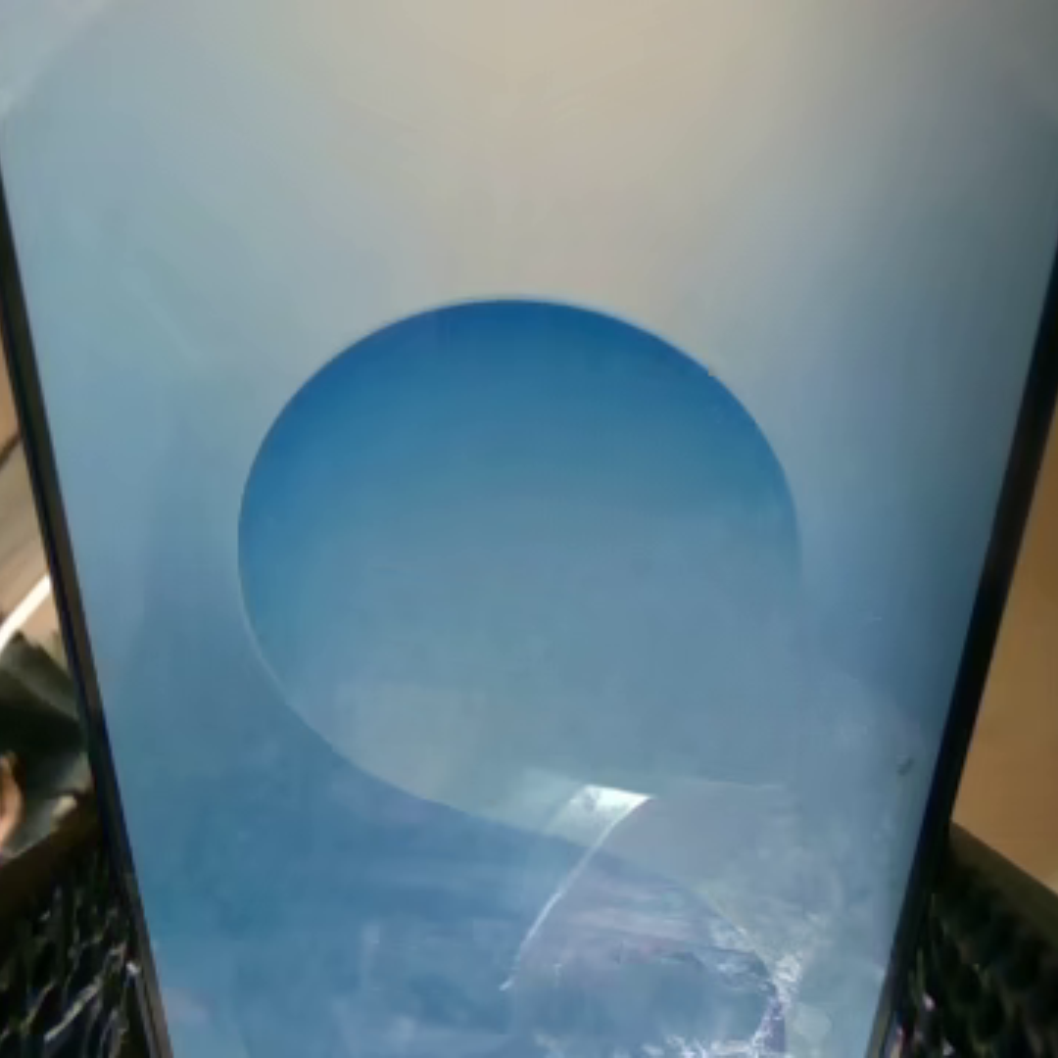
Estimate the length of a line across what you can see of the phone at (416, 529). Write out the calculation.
Actual size: about 7.6 cm
Edge pixels: (48, 529), (1018, 529)
Size in the image = 1018 - 48 = 970 px
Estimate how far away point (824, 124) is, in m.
0.063
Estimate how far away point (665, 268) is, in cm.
6.7
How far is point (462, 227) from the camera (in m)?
0.066
